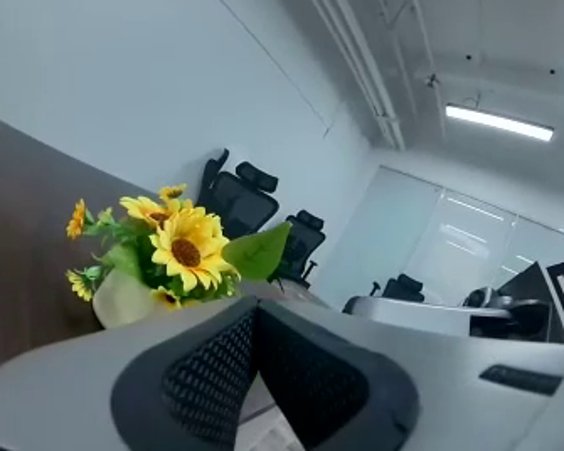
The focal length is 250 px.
* **shallower of point (x=340, y=81) and the pale pot at pixel (x=125, y=300):** pale pot at pixel (x=125, y=300)
* **range the pale pot at pixel (x=125, y=300) to point (x=61, y=302) (feet):** 0.3
* **viewer distance to point (x=160, y=91) (feet):** 5.1
